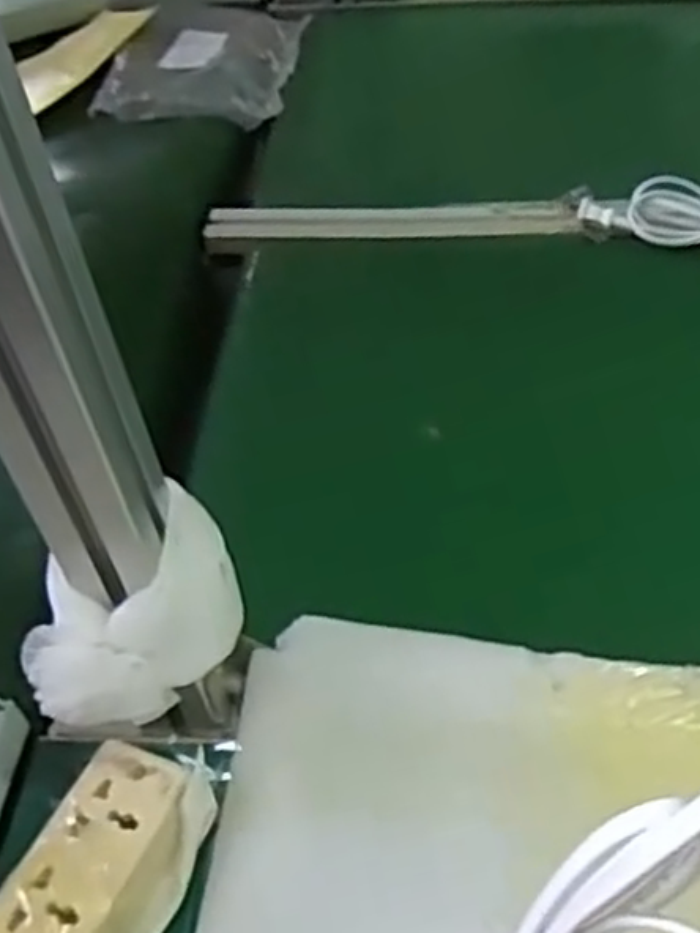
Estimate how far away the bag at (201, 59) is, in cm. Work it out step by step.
Edge pixels: (90, 112), (309, 17)
Actual size ≈ 24.4 cm
Size in pixels = √((309 - 90)² + (112 - 17)²) = 239 px
Focal length ≈ 1030 px
Distance = focal length · actual size / size in pixels = 1030 · 24.4 / 239 = 105.2 cm
